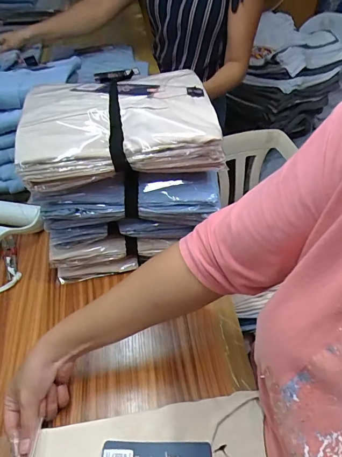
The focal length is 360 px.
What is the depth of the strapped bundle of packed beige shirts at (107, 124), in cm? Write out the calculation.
Edges: (14, 142), (218, 119)
Real size ≈ 28.4 cm
Size in pixels = √((218 − 14)² + (142 − 119)²) = 205 px
Depth = focal length × real size / size in pixels = 360 × 28.4 / 205 = 49.9 cm
